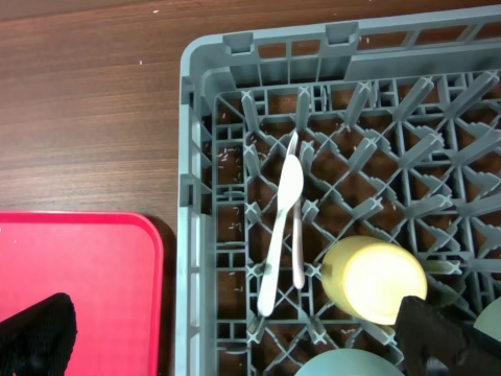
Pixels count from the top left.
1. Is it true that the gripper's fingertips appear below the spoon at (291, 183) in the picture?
Yes
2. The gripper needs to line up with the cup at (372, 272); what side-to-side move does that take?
9.6 cm to the right
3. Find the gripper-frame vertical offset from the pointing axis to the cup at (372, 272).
8.3 cm down
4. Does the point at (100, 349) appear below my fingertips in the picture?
Yes
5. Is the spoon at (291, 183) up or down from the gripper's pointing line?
Down
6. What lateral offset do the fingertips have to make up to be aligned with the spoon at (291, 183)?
5.2 cm to the right
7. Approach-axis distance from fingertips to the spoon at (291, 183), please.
Approximately 22.4 cm
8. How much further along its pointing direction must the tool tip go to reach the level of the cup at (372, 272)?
Approximately 12.2 cm
